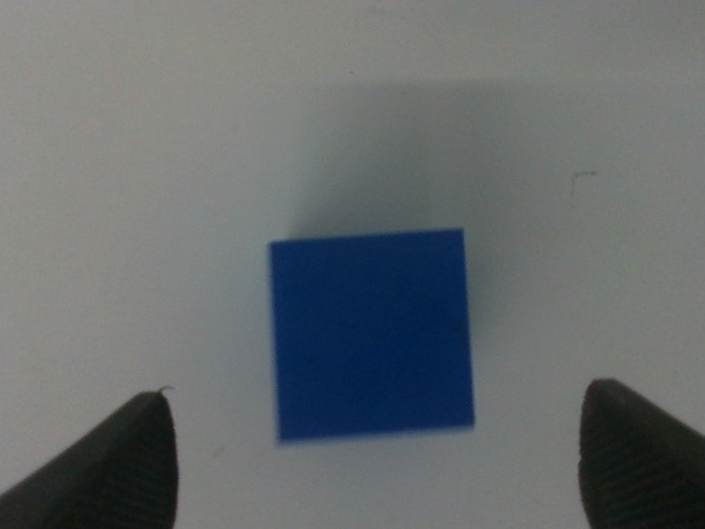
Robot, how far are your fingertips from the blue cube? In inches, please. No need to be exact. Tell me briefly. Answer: Distance from the fingertips to the blue cube: 2 inches.
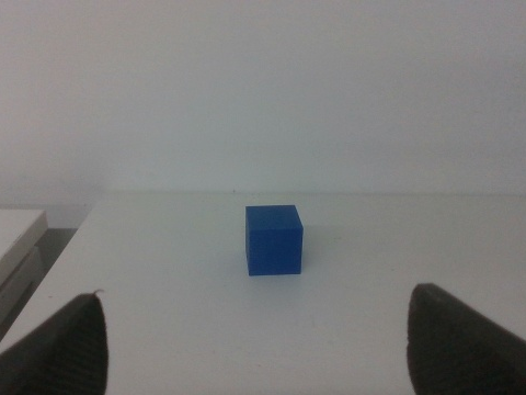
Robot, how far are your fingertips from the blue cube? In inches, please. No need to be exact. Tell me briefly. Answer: Distance from the fingertips to the blue cube: 13 inches.
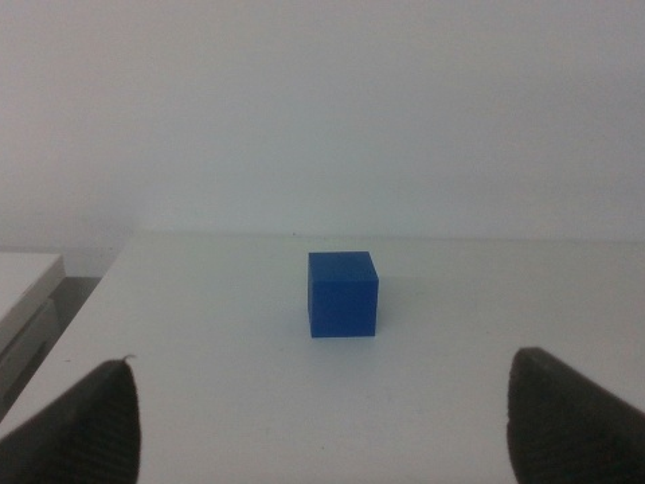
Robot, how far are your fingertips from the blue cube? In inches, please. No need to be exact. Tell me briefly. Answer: Distance from the fingertips to the blue cube: 13 inches.
